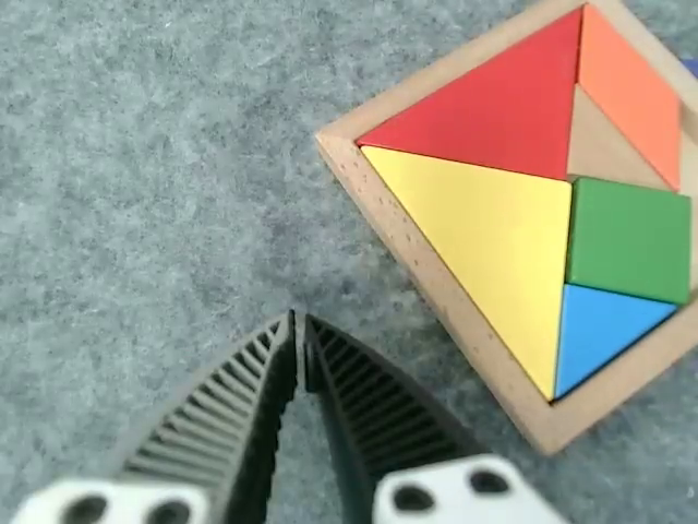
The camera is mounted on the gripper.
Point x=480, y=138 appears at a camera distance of 6.4 in.
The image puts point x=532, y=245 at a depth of 6.0 in.
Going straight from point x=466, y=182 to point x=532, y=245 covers 1.1 in.
